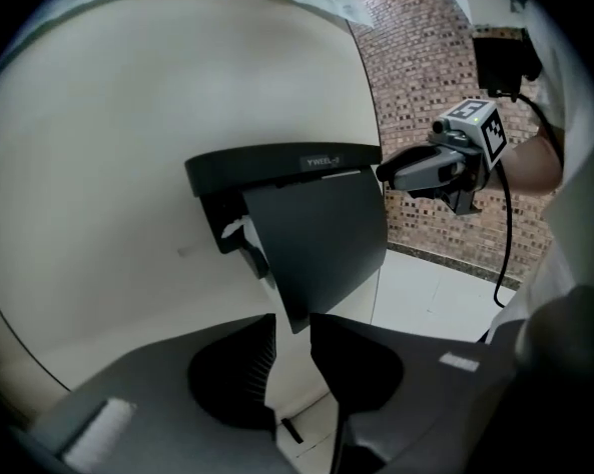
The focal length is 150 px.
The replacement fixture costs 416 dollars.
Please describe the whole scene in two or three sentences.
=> A dark holder with a hanging front panel is fixed to a pale, smooth surface, and the dark jaws of a gripper appear at the bottom of the view. On the right, a person operates another gripper bearing black-and-white square markers and a cable. A brown patterned wall and a pale tiled floor are visible in the background.
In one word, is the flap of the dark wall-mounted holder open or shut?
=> Open
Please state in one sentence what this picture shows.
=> The picture shows a wrist or gripper camera's view of a dark holder mounted on a pale surface, with a second hand-held gripper reaching towards its right side.
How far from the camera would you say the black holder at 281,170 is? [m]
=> 0.100 metres
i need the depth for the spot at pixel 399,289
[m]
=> 1.554 metres
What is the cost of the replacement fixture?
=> 416 dollars
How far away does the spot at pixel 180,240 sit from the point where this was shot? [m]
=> 0.147 metres
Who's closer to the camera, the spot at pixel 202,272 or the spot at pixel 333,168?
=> The spot at pixel 333,168
